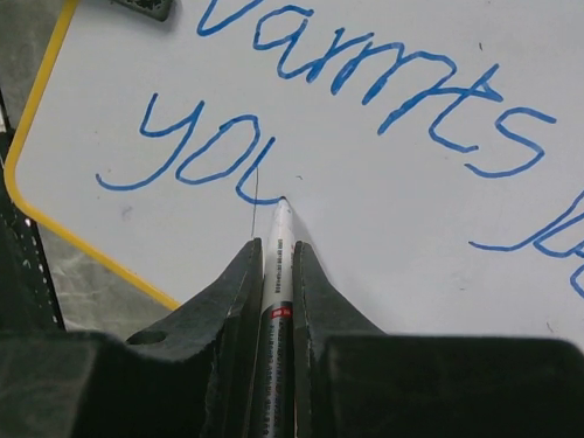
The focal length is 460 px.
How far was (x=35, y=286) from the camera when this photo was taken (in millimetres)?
359

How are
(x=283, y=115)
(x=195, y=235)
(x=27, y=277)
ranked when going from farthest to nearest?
(x=27, y=277)
(x=195, y=235)
(x=283, y=115)

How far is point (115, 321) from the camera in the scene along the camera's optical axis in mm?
358

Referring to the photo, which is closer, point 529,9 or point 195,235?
point 529,9

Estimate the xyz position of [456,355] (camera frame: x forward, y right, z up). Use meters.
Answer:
(0.033, 0.012, -0.010)

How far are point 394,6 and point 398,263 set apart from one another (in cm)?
10.0

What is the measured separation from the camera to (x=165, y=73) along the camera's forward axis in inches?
7.46

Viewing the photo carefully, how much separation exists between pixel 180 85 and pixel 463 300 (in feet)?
0.480

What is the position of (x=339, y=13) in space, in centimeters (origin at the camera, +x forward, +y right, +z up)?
(16.9, 1.8, 7.8)

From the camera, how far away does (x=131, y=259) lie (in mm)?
216

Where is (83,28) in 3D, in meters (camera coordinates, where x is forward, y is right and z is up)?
(0.192, -0.090, 0.082)

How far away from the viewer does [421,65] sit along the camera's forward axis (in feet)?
0.553

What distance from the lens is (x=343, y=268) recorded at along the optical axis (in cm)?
19.4

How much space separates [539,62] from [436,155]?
4.9 centimetres

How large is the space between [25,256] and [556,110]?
371 mm

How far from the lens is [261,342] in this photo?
4.34 inches

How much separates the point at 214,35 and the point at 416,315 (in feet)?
0.464

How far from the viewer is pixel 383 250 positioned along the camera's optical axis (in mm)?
189

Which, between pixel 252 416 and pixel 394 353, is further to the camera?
pixel 252 416

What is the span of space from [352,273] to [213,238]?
0.205 ft

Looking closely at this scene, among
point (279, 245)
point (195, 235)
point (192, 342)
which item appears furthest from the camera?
point (195, 235)

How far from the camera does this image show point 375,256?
0.190 metres
